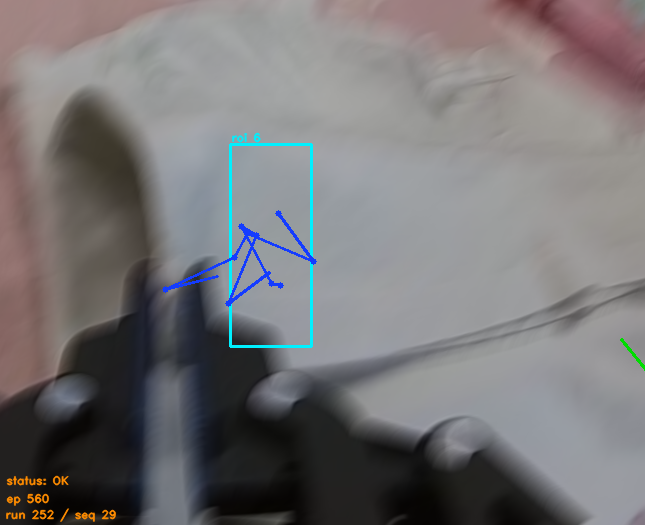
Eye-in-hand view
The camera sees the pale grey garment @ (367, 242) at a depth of 8.3 inches.
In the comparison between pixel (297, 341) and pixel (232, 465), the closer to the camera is pixel (232, 465).
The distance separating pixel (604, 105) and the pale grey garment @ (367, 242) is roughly 13.8 inches.
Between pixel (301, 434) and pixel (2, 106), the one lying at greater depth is pixel (2, 106).
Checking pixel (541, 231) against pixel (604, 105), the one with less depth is pixel (541, 231).
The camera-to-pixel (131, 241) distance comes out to 6.4 inches.
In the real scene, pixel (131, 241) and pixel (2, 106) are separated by 3.1 inches, point to point.
